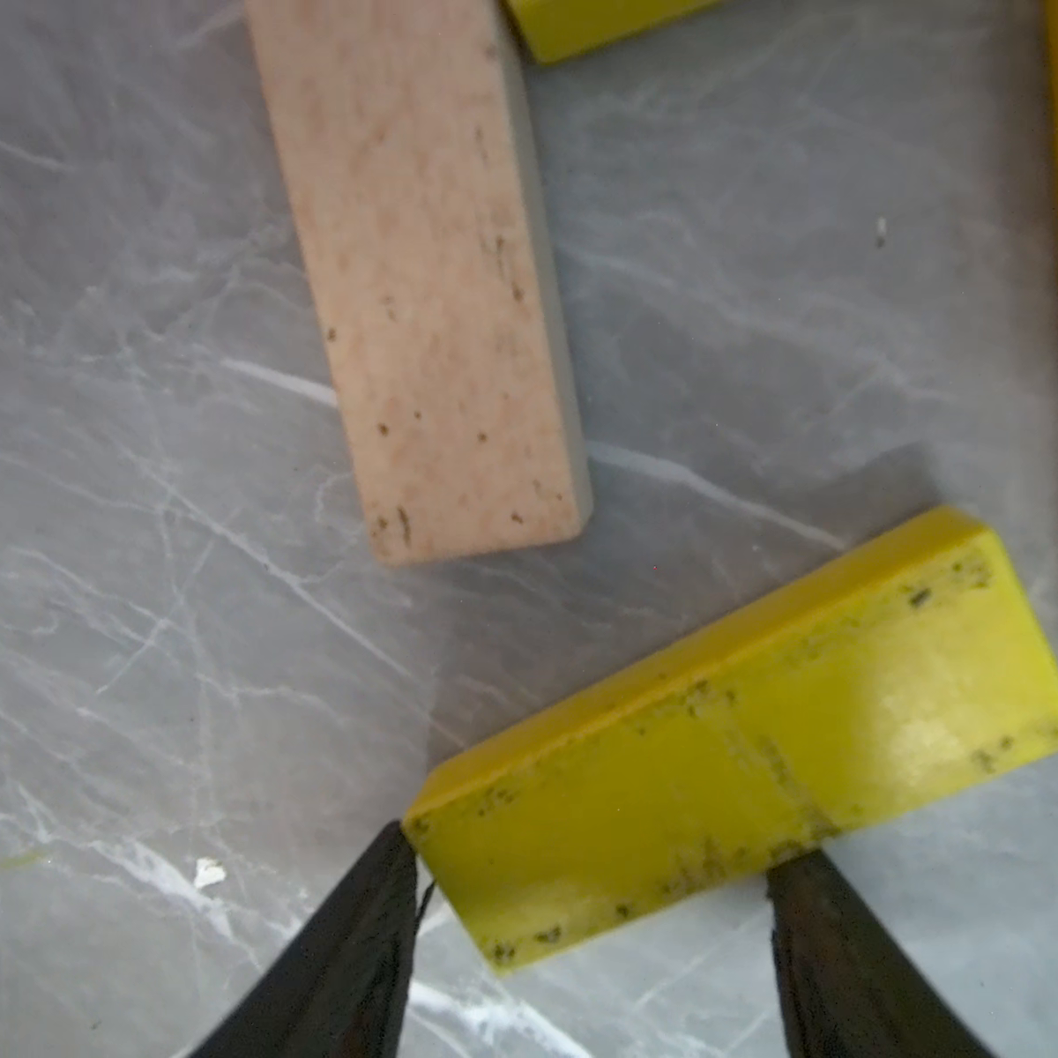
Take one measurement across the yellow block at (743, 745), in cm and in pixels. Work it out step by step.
Real span ~ 8.8 cm
Edge pixels: (440, 886), (1032, 613)
Span in pixels = sqrt((1032 - 440)**2 + (886 - 613)**2) = 652 px
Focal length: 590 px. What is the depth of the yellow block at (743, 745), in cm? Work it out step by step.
Distance from the camera = focal length * real span / span in pixels = 590 * 8.8 / 652 = 8.0 cm
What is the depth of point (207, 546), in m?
0.103
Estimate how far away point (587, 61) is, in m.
0.080
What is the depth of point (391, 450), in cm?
7.9
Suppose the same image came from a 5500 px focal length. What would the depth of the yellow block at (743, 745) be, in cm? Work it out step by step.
Distance from the camera = focal length * real span / span in pixels = 5500 * 8.8 / 652 = 74.2 cm
